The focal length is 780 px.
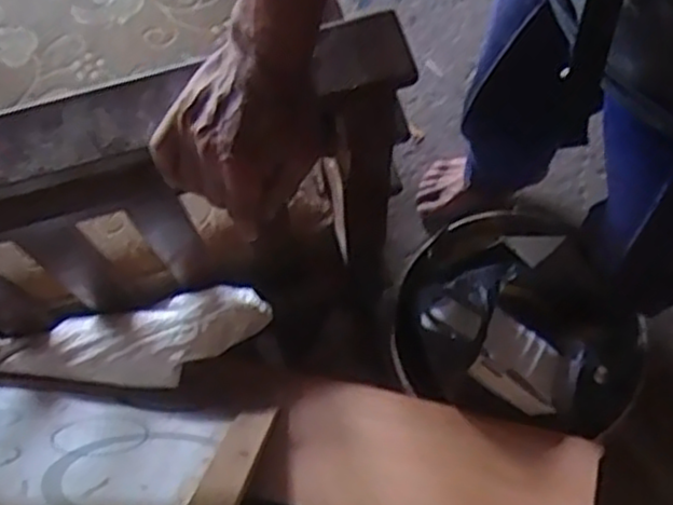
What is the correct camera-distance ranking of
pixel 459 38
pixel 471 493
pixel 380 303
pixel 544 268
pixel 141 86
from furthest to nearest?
pixel 459 38, pixel 380 303, pixel 544 268, pixel 471 493, pixel 141 86

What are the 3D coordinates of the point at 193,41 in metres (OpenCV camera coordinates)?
(-0.184, -0.272, 1.009)

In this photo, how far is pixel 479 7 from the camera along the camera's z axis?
60.39 inches

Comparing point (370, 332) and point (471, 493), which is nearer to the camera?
point (471, 493)

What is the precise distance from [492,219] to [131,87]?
0.560m

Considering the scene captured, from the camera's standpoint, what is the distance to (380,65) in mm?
578

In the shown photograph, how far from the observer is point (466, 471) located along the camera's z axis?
845mm

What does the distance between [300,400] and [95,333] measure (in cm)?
24.2

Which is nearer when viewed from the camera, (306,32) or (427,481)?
(306,32)

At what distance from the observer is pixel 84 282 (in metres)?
0.892

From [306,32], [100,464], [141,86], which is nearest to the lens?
[306,32]

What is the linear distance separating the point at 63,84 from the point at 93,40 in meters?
0.071

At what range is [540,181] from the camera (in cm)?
135.6

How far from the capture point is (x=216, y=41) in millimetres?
1004

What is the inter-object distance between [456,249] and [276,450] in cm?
36.1

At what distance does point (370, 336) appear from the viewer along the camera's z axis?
3.574 feet

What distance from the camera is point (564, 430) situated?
85.9 cm

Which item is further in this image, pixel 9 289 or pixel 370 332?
pixel 370 332

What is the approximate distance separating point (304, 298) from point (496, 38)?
0.414 metres

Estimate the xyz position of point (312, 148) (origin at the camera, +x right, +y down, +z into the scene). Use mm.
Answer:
(-18, -76, 573)

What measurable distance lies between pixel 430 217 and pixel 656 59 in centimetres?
84.7

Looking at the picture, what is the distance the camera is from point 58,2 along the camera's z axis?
1037 mm

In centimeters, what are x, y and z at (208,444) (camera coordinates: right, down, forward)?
(-12.5, 18.7, 76.6)
